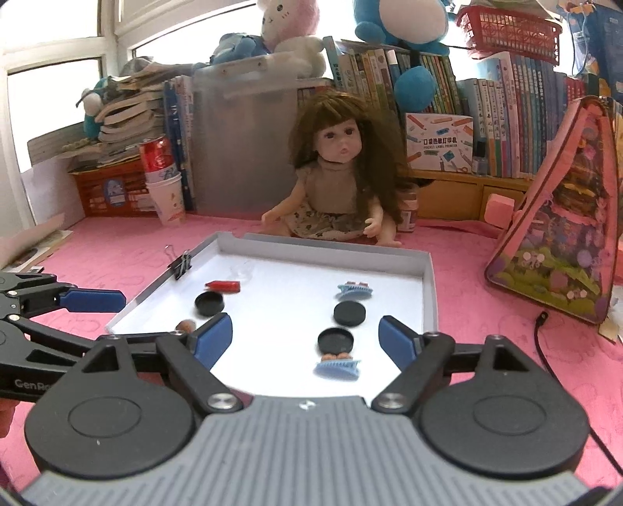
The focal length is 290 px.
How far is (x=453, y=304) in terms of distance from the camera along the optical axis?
0.295m

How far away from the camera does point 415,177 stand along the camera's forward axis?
0.454m

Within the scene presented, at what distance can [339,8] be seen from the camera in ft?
1.544

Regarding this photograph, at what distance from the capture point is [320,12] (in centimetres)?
45.0

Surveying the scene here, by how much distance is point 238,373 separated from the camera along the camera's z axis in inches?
9.31

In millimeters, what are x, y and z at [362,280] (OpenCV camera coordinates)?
(66, 39, 345)

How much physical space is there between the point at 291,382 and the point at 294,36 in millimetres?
592

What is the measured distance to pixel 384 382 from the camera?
218mm

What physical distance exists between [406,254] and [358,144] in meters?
0.166

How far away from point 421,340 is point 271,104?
49.6cm

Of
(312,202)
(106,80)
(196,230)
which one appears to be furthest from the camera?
(106,80)

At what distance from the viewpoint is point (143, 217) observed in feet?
1.993

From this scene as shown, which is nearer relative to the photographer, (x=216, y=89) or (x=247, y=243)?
(x=247, y=243)

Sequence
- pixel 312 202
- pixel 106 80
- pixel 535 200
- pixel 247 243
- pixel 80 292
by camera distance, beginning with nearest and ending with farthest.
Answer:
pixel 80 292 → pixel 535 200 → pixel 247 243 → pixel 312 202 → pixel 106 80

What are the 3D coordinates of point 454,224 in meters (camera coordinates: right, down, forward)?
(0.246, -0.040, 0.445)

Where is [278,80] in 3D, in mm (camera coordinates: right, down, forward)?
(-52, -300, 458)

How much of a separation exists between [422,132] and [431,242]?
0.180 metres

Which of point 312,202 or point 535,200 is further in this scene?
point 312,202

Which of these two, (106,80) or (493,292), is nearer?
(493,292)

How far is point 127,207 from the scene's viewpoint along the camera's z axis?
0.628 meters

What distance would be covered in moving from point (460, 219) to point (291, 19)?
0.505 meters

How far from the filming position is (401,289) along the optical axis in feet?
1.056

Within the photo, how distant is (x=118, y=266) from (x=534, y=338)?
59.2 centimetres
